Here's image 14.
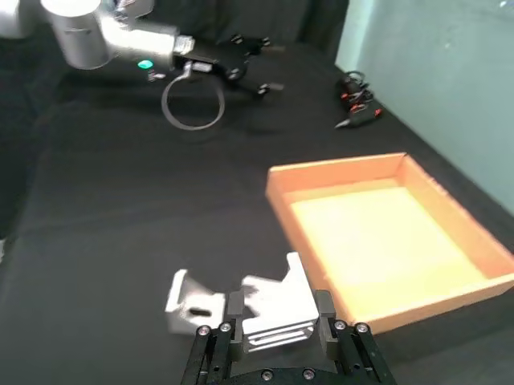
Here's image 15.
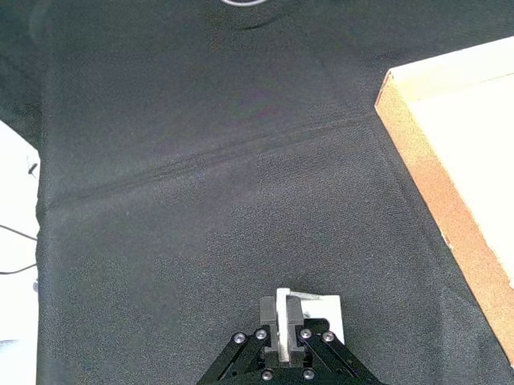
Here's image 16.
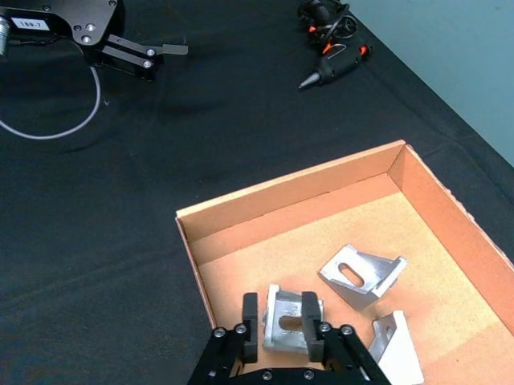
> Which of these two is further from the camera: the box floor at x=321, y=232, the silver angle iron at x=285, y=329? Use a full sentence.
Between the box floor at x=321, y=232 and the silver angle iron at x=285, y=329, the object deeper in the scene is the box floor.
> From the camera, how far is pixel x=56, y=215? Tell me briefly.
The image puts pixel x=56, y=215 at a depth of 10.0 in.
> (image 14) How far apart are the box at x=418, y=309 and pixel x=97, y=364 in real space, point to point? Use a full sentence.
Taking depth into account, the box at x=418, y=309 and pixel x=97, y=364 are 10.2 in apart.
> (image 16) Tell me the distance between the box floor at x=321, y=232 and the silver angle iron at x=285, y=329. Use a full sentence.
The Euclidean distance from the box floor at x=321, y=232 to the silver angle iron at x=285, y=329 measures 3.5 in.
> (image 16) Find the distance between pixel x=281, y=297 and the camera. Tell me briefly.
The depth of pixel x=281, y=297 is 8.2 in.
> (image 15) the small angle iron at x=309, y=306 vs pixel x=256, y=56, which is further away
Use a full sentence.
Checking the small angle iron at x=309, y=306 against pixel x=256, y=56, the farther from the camera turns out to be pixel x=256, y=56.
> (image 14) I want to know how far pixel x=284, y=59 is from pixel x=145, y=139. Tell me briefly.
Between pixel x=284, y=59 and pixel x=145, y=139, the distance is 17.3 in.
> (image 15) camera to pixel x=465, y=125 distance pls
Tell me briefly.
In camera coordinates, pixel x=465, y=125 has a depth of 9.7 in.
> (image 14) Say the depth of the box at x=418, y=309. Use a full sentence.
Measured from the camera, the box at x=418, y=309 is 10.3 in away.
